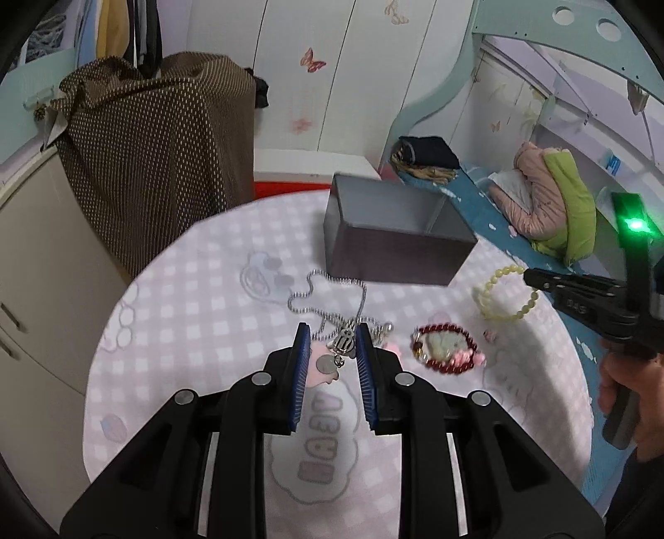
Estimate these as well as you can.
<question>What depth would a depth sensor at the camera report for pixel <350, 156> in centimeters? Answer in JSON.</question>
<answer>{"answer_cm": 130.7}</answer>
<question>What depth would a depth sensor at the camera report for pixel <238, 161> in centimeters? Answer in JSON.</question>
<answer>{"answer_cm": 73.1}</answer>
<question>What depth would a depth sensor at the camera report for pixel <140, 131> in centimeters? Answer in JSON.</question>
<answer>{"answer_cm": 39.4}</answer>
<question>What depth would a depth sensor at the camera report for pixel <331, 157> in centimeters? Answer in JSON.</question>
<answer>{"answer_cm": 124.9}</answer>
